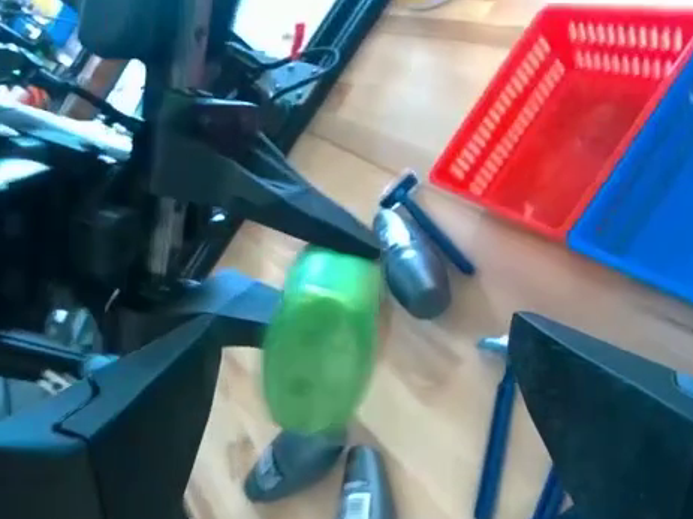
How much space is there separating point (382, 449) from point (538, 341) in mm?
292

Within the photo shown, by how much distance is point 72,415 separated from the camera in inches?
2.44

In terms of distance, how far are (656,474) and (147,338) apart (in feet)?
0.490

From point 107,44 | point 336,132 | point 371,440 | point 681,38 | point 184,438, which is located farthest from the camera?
point 336,132

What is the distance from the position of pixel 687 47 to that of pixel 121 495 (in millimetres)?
335

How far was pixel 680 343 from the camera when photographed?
27.4 cm

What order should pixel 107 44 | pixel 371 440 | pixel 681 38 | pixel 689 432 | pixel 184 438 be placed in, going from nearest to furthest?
pixel 689 432 < pixel 184 438 < pixel 107 44 < pixel 681 38 < pixel 371 440

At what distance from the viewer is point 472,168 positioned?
0.364m

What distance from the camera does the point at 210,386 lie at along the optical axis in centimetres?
9.8

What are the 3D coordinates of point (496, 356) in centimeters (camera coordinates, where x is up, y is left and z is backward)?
(-6.6, -10.1, -33.4)

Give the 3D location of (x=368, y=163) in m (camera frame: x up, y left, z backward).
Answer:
(0.095, -0.022, -0.484)

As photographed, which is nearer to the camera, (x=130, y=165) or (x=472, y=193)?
(x=130, y=165)

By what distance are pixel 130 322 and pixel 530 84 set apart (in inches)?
12.79

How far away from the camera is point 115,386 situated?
70 millimetres

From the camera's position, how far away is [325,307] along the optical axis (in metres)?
0.106

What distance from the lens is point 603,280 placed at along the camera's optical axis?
0.311 meters

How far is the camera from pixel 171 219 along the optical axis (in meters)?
0.178

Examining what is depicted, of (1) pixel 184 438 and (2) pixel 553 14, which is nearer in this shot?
(1) pixel 184 438

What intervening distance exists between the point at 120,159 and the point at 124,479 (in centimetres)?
13.1

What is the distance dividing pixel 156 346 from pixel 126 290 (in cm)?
10.3

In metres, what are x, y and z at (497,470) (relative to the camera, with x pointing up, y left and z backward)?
(-0.130, -0.093, -0.302)

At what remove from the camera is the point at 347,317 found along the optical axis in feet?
0.354

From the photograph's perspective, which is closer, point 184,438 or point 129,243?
point 184,438
